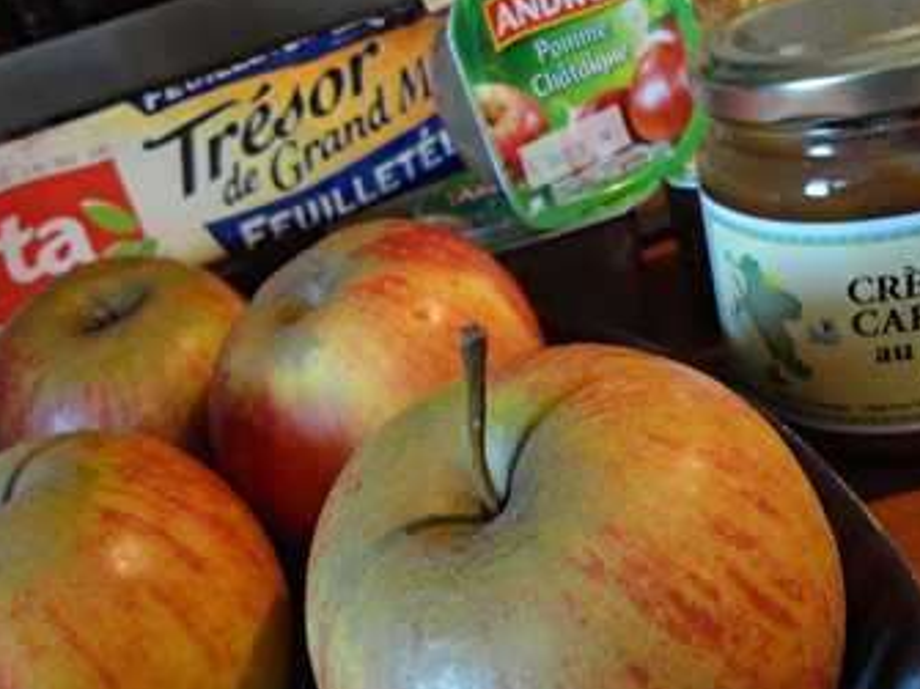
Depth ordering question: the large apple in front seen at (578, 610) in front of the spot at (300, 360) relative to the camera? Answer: Yes.
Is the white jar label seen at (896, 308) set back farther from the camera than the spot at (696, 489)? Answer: Yes.
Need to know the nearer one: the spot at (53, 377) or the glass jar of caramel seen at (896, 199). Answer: glass jar of caramel seen at (896, 199)
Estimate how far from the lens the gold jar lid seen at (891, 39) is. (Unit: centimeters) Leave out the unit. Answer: 26
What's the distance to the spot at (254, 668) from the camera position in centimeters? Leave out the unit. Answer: 25
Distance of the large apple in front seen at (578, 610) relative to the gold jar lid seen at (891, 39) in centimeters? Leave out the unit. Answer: 12
